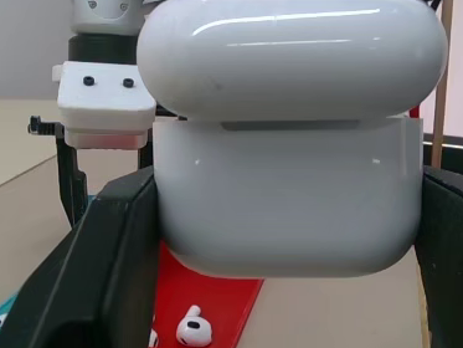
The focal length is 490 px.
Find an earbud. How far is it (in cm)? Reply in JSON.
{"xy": [194, 329], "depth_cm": 23.5}
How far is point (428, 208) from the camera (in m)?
0.088
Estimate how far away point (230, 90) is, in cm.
7.7
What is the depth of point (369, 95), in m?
0.077
